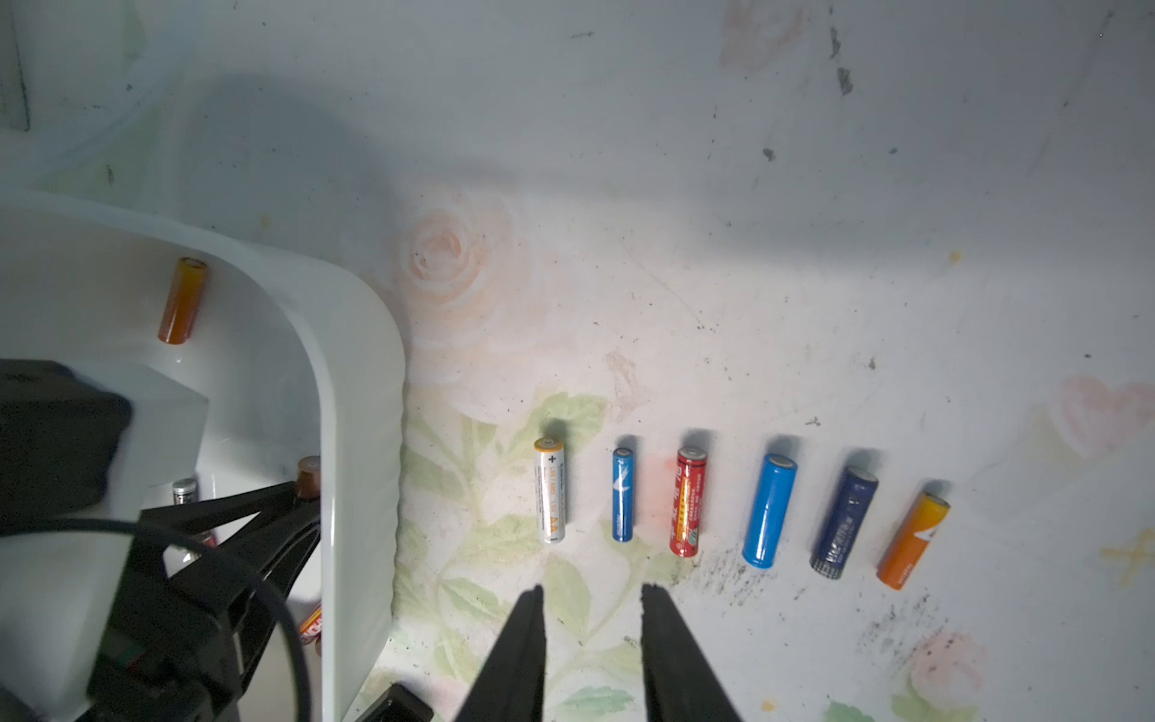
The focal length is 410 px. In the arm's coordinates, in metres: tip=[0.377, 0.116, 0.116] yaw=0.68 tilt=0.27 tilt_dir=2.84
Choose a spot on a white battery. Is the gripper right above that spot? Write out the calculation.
White battery: pixel (550, 490)
Where the gripper would land: (616, 430)
Error right in the image ≈ -0.031 m
Error up in the image ≈ -0.027 m
Image right, in the arm's axes = (cos(yaw), sin(yaw)) = (cos(0.68), sin(0.68)) = (0.778, 0.629)
Image up, in the arm's axes = (-sin(yaw), cos(yaw)) = (-0.629, 0.778)
Move = error right × image right + error up × image up = -0.031 × (0.778, 0.629) + (-0.027) × (-0.629, 0.778) = (-0.007, -0.041) m
New position = tip + move = (0.377, 0.116) + (-0.007, -0.041) = (0.370, 0.075) m
Length of the move = √((-0.007)² + (-0.041)²) = 0.042 m
Lined up (within 0.02 m)? 0.042 ≥ 0.02, so no
